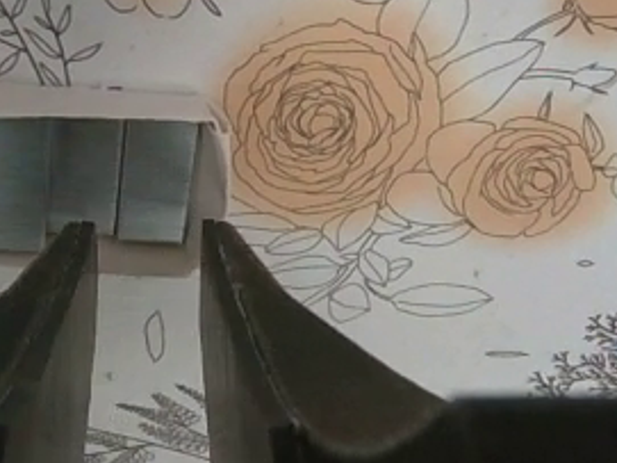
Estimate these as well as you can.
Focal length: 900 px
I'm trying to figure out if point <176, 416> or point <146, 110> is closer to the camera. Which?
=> Point <146, 110>.
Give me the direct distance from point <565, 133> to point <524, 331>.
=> 4.7 centimeters.
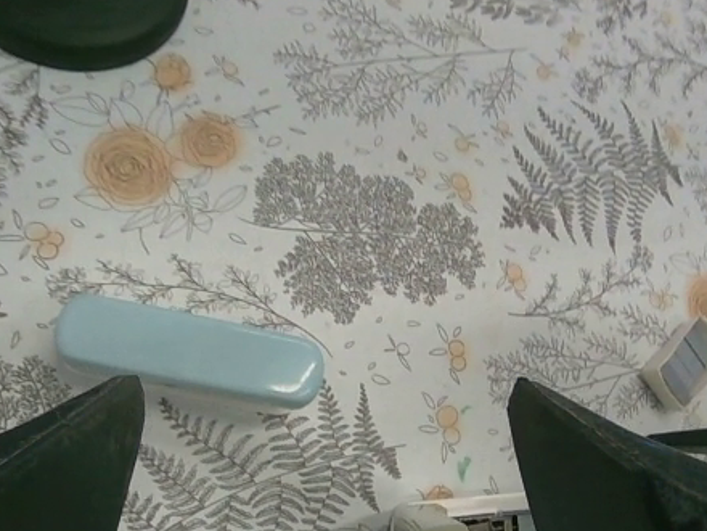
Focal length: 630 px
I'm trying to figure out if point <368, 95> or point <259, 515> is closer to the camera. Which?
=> Point <259, 515>.
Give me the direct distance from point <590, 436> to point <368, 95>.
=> 28.2 centimeters.
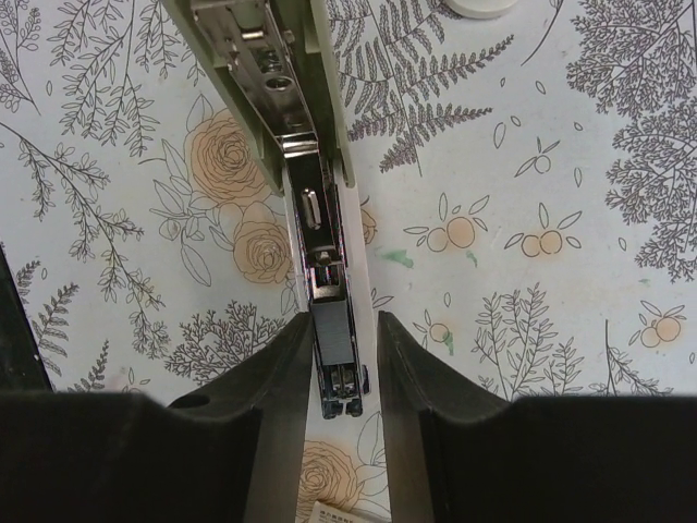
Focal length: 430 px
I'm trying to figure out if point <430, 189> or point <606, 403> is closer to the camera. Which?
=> Point <606, 403>.
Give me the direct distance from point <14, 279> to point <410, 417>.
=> 20.2 centimeters.
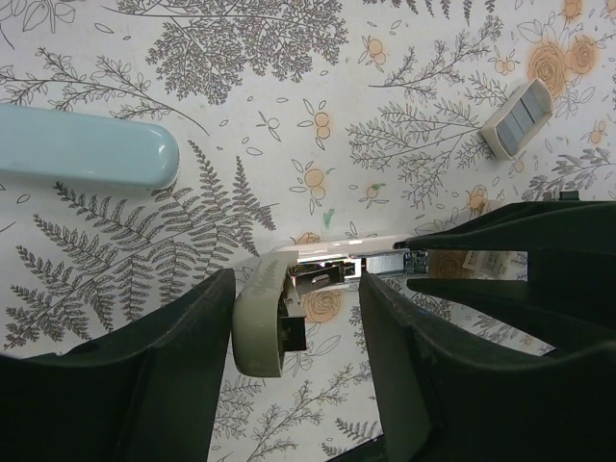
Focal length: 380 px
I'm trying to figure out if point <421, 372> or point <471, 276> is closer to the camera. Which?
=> Point <421, 372>.
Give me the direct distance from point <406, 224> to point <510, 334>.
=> 14.3 centimeters.
